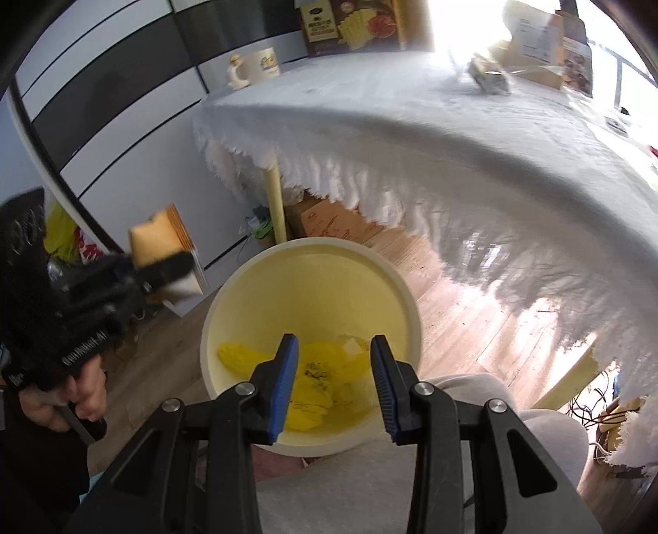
Prompt: Please determine how far apart the spot at pixel x=431, y=462 and the bin near x=405, y=296 are. Give it in cm. Tell me briefly.
Response: 19.6 centimeters

Prompt: From the camera, how far is the spot at pixel x=526, y=373 (cm)? Tell me briefly.
Response: Around 59.8 centimeters.

Prompt: Distance of the spot at pixel x=444, y=205 relative to the spot at pixel x=120, y=276 (cm)? Tell me briefly.
Response: My estimate is 23.9 centimeters.

Prompt: farther from camera: the spot at pixel x=120, y=276 than the bin near x=405, y=296? True or false?
Response: false

